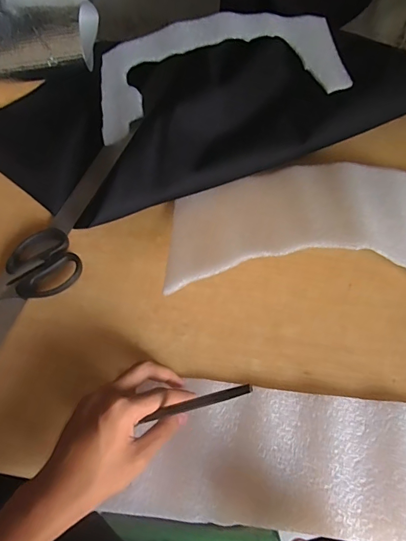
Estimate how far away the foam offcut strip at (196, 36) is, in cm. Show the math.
Opposite edges: (100, 95), (334, 40)
Real span ≈ 28.4 cm
Span in pixels = √((334 − 100)² + (95 − 40)²) = 240 px
Focal length ≈ 400 px
Distance from the camera = focal length × real span ÷ span in pixels = 400 × 28.4 ÷ 240 = 47.3 cm
